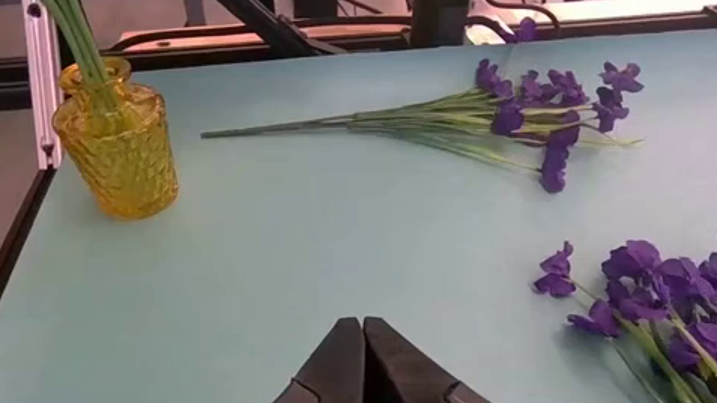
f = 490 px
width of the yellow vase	2.7 inches
